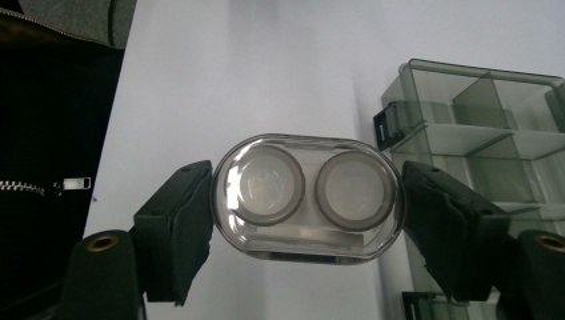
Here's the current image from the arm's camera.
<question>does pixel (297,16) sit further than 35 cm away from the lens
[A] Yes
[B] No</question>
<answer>B</answer>
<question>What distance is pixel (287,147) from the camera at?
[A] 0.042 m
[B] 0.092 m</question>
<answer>B</answer>
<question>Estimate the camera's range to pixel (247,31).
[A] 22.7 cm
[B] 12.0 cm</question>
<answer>A</answer>
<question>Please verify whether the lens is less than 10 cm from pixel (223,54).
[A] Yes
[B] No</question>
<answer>B</answer>
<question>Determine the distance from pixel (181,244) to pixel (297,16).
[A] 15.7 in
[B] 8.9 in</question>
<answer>B</answer>
